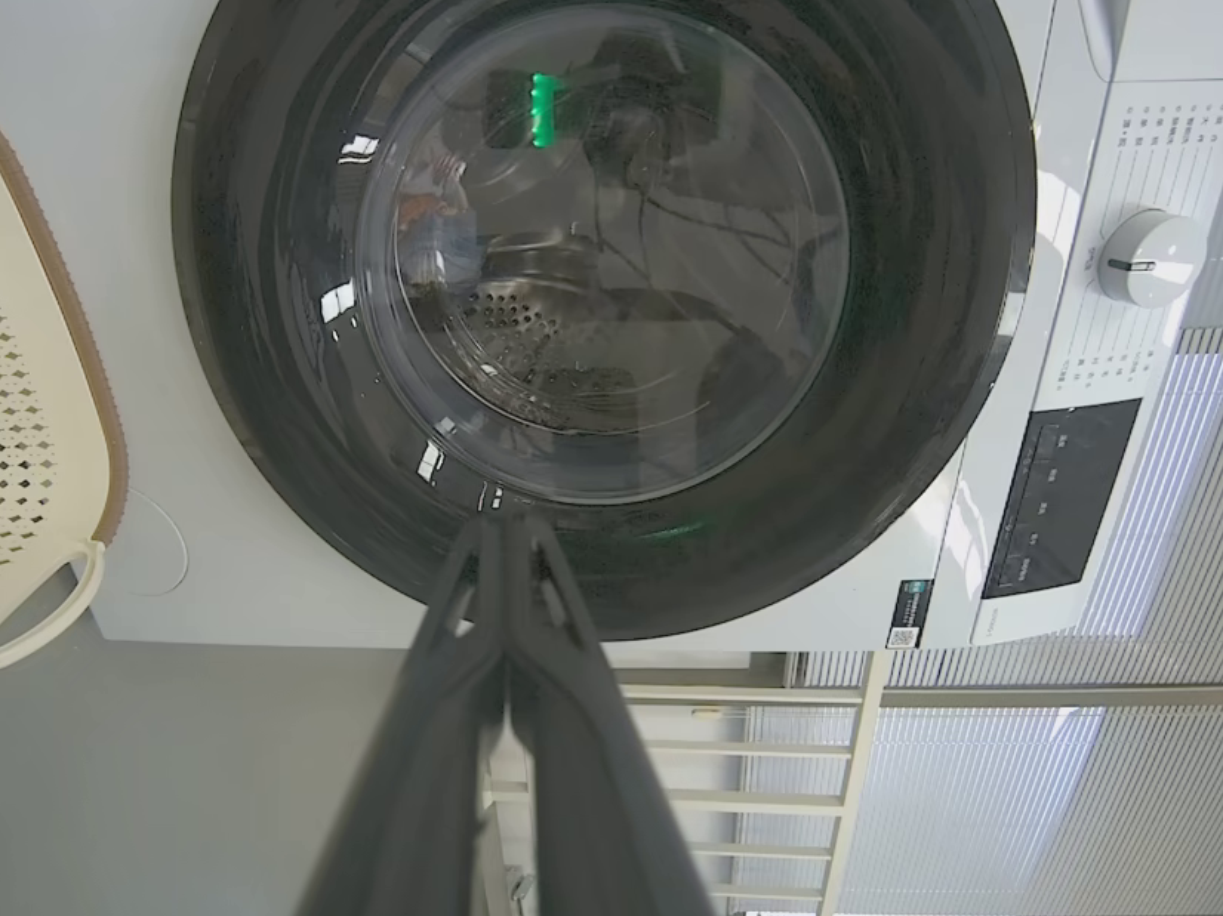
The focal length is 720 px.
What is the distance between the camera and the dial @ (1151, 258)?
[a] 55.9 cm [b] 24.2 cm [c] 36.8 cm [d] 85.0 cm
[c]

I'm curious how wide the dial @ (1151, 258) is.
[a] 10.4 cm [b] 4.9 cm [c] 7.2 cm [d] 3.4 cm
[b]

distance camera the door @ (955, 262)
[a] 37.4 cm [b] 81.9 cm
[a]

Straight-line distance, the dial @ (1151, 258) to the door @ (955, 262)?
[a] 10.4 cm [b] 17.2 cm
[a]

